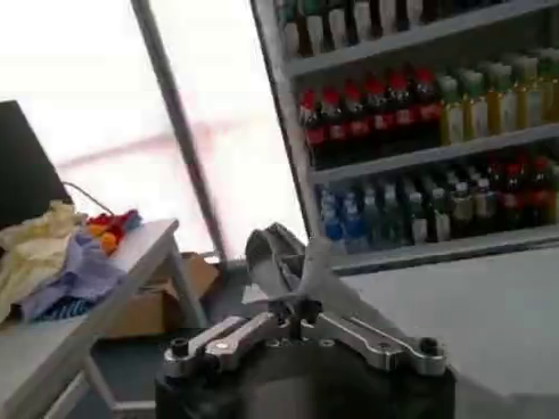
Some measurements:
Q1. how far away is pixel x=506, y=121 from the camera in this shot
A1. approximately 1.16 meters

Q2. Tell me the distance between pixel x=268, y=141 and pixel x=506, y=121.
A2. approximately 1.08 meters

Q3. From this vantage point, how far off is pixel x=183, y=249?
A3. approximately 2.31 meters

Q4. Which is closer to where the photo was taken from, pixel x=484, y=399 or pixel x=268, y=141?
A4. pixel x=484, y=399

